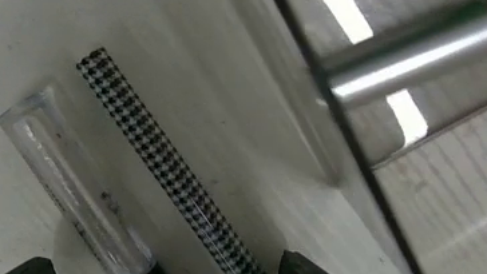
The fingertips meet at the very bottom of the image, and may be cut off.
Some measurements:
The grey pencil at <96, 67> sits 6 cm from the gripper's fingertips.
